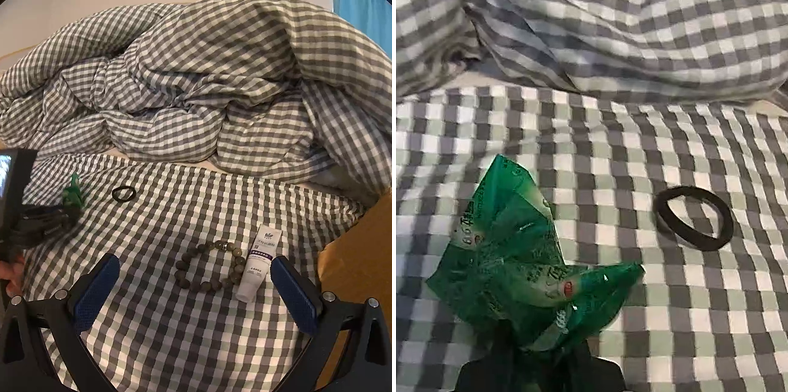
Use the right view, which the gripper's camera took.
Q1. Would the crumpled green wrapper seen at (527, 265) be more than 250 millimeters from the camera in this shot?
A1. No.

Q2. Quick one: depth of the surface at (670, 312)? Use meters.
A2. 0.142 meters.

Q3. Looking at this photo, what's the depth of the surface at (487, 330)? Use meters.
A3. 0.116 meters.

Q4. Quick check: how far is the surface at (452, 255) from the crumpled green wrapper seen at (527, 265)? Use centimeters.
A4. 3.4 centimeters.

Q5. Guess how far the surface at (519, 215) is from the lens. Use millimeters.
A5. 115 millimeters.

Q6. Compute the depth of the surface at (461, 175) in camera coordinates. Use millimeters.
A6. 180 millimeters.

